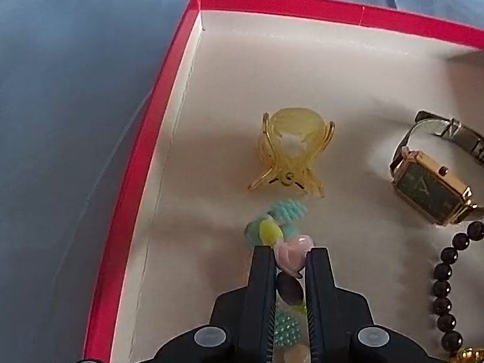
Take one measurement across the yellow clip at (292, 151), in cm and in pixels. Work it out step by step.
Physical span ≈ 3.1 cm
Edge pixels: (286, 186), (300, 107)
Span in the image = √((300 − 286)² + (186 − 107)²) = 80 px
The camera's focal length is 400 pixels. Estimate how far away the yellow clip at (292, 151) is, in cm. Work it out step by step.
Depth = focal length × physical span ÷ span in the image = 400 × 3.1 ÷ 80 = 15.5 cm
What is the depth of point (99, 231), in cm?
15.4
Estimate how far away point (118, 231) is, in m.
0.126
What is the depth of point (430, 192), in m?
0.164
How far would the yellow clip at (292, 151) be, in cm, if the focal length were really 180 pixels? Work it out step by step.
Depth = focal length × physical span ÷ span in the image = 180 × 3.1 ÷ 80 = 7.0 cm
